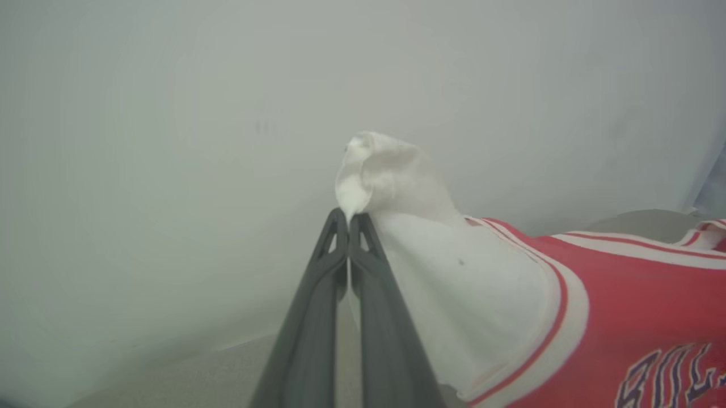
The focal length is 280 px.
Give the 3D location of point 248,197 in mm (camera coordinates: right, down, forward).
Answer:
(-179, 4, 444)

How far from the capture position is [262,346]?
380 millimetres

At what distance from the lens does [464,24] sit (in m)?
0.402

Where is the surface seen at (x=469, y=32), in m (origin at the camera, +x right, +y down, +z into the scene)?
(0.165, -0.245, 0.408)

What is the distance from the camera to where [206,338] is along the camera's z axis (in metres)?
0.541

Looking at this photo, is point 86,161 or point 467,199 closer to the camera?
point 86,161

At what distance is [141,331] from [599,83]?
989 mm

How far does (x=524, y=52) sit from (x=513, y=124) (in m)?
0.118

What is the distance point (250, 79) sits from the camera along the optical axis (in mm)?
374

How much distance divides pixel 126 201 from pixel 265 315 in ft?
1.059

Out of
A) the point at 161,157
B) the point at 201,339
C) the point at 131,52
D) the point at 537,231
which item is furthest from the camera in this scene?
the point at 537,231

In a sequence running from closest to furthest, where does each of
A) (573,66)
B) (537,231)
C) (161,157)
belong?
(161,157) → (573,66) → (537,231)

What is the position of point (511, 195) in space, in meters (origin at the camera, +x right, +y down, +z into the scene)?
(0.307, 0.000, 0.559)

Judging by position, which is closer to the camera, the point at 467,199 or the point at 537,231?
the point at 467,199

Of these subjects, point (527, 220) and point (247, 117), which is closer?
point (247, 117)

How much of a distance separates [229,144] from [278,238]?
0.179 metres

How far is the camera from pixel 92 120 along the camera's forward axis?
1.159ft

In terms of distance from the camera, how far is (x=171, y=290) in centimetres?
49.1

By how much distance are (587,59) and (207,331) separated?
2.883 ft

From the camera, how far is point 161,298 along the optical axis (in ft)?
1.621

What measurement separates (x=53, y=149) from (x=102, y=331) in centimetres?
35.9

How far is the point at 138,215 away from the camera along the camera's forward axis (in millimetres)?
420

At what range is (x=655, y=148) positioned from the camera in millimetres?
592
